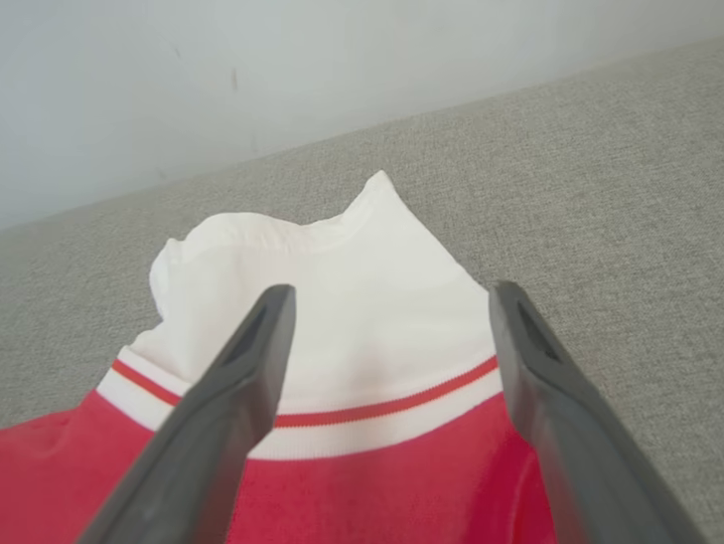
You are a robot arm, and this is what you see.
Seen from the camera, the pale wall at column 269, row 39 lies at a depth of 399 mm.
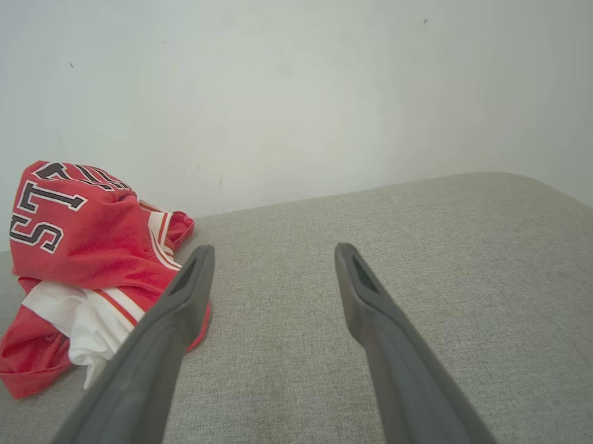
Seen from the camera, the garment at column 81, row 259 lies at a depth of 218 mm.
